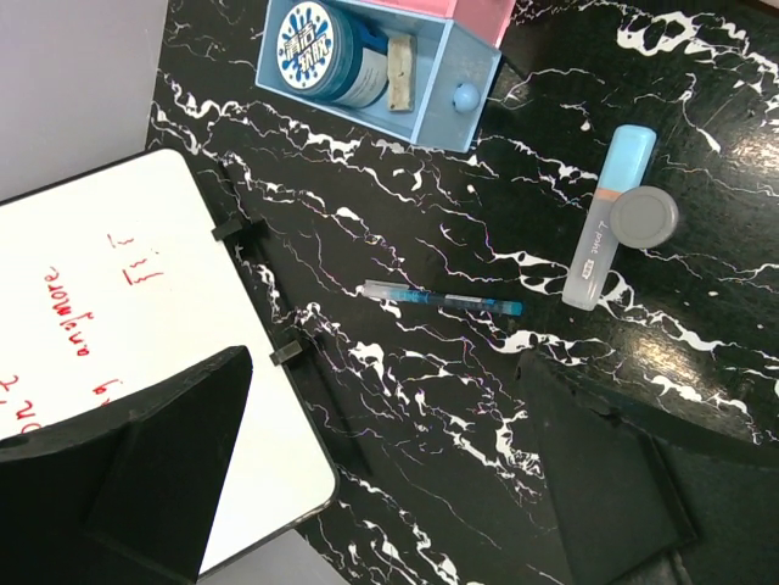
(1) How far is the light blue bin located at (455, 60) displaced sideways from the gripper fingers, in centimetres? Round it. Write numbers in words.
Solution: four centimetres to the right
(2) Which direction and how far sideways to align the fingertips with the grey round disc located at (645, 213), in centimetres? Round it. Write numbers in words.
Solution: thirteen centimetres to the right
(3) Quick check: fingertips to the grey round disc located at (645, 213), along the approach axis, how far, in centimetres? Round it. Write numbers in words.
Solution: eleven centimetres
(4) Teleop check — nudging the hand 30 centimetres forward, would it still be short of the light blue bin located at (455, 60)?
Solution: no
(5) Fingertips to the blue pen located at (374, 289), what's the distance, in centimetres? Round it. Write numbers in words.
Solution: twenty-seven centimetres
